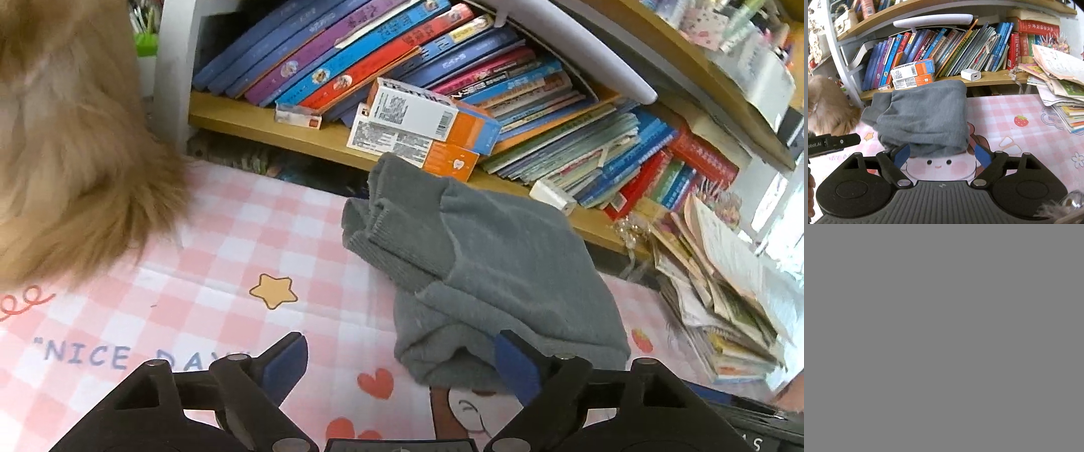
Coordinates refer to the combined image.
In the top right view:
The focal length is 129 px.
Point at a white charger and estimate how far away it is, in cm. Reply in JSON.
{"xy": [971, 75], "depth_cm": 37.1}
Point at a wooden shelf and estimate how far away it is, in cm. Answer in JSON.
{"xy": [994, 77], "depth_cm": 38.7}
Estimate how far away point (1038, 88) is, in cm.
26.9
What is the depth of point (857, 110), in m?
0.447
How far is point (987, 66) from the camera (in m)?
0.425
